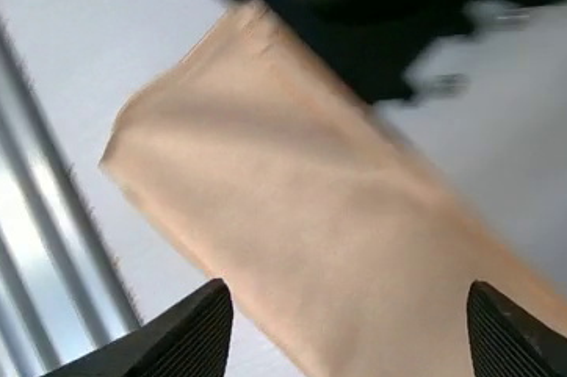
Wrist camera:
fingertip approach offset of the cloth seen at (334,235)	89 millimeters
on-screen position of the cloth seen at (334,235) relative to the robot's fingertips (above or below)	Above
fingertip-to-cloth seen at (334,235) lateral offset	Left 8 millimeters
